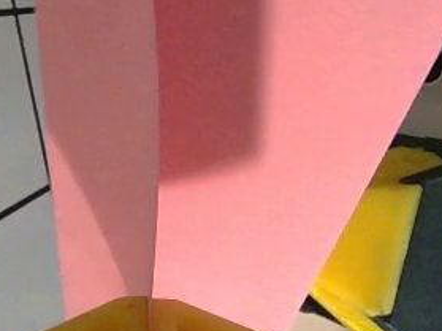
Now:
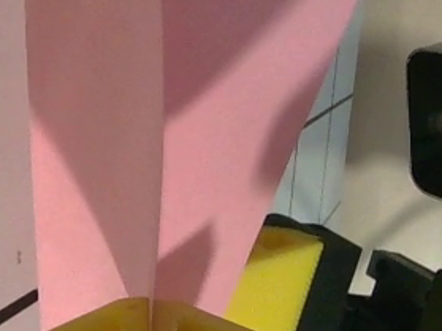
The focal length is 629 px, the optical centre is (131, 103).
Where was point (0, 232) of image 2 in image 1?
out of view
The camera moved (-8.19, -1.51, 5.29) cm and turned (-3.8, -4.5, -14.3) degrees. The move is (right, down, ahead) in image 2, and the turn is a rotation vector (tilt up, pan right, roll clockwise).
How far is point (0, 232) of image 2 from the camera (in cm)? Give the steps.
Same point in image 1: out of view, so can't triangulate
Depth ≈ 14.8 cm
